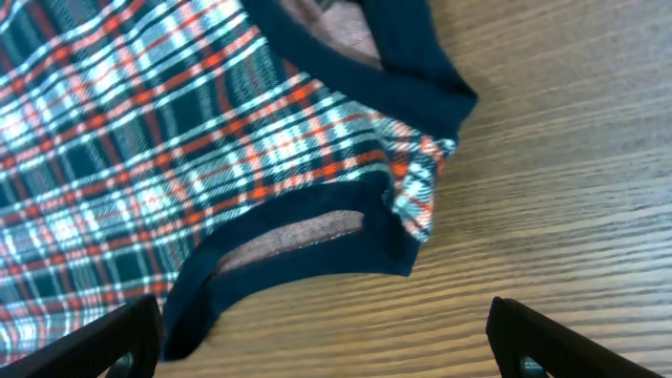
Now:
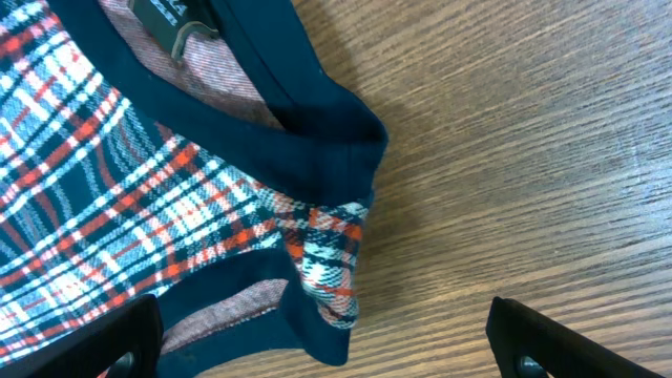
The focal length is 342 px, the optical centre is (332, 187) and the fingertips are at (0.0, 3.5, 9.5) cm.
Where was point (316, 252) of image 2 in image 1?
[418, 172]
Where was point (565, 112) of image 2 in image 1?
[610, 99]
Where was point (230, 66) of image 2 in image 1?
[358, 25]
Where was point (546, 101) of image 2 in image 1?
[597, 88]
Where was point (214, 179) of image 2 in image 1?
[322, 115]
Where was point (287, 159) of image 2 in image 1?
[411, 97]
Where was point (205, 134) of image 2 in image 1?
[333, 73]
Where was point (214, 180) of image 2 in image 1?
[321, 116]
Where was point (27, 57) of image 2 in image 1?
out of view
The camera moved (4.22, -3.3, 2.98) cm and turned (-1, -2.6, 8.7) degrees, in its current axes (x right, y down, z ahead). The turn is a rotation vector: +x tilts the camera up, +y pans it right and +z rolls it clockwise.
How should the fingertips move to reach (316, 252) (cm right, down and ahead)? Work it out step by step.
Match in image 1: (418, 172)
Lens distortion: small
Without the rotation = (418, 172) rotated by (1, 2.6, -8.7) degrees = (431, 152)
Disparity in x = 431 - 316 = 115 px
Pixels from centre = 431 - 332 = 99 px
Depth = (focal length * move right - pixels from centre * move ahead) / disparity = (342 * 4.22 - 99 * 2.98) / 115 = (1443.24 - 295.02) / 115 = 1148.22 / 115 = 10.0 cm
Right of the camera = (x - centre x) * depth / focal length = (316 - 332) * 10.0 / 342 = -0.5 cm
Down from the camera = (y - centre y) * depth / focal length = (252 - 187) * 10.0 / 342 = 1.9 cm
From the fingertips = (right, down, depth) - fingertips = (-0.5, 1.9, 10.0) - (0.0, 3.5, 9.5) = (-0.5, -1.6, 0.5) cm
Between the fingers? maybe
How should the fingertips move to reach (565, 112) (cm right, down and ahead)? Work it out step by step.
Match in image 1: (610, 99)
Lens distortion: small
Without the rotation = (610, 99) rotated by (1, 2.6, -8.7) degrees = (620, 45)
Disparity in y = 45 - 112 = -67 px
Pixels from centre = 45 - 187 = -142 px
Depth = (focal length * move down - pixels from centre * move ahead) / disparity = (342 * (-3.3) - (-142) * 2.98) / (-67) = (-1128.6 - (-423.16)) / (-67) = -705.44 / (-67) = 10.5 cm
Right of the camera = (x - centre x) * depth / focal length = (565 - 332) * 10.5 / 342 = 7.2 cm
Down from the camera = (y - centre y) * depth / focal length = (112 - 187) * 10.5 / 342 = -2.3 cm
From the fingertips = (right, down, depth) - fingertips = (7.2, -2.3, 10.5) - (0.0, 3.5, 9.5) = (7.2, -5.8, 1.0) cm
Between the fingers? no
